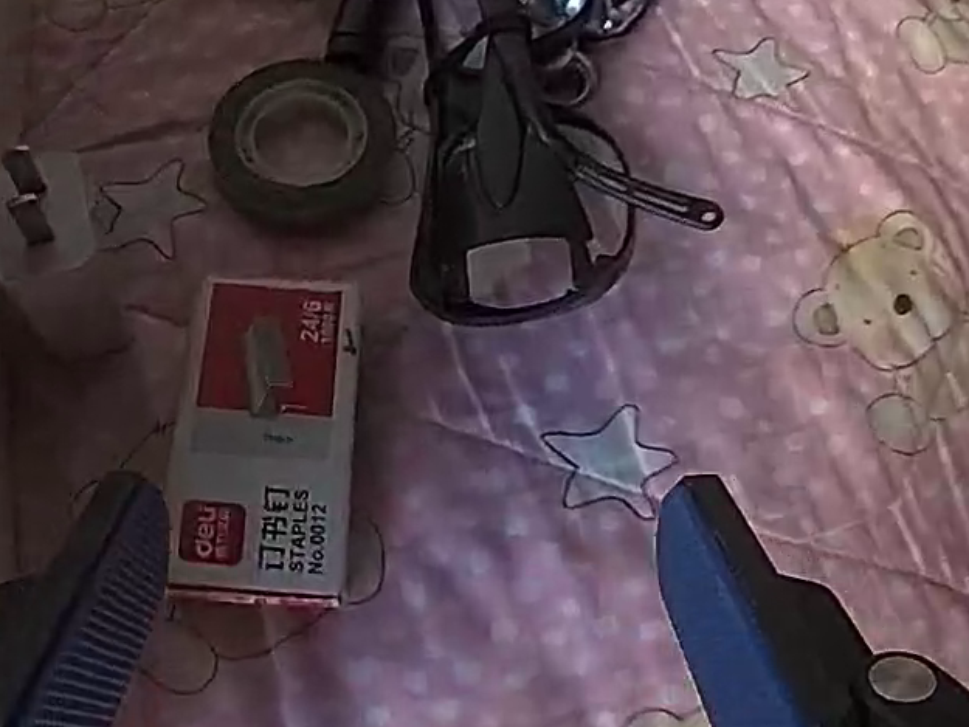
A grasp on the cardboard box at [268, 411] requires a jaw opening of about 4 cm.
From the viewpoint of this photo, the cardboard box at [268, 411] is 19 cm away.
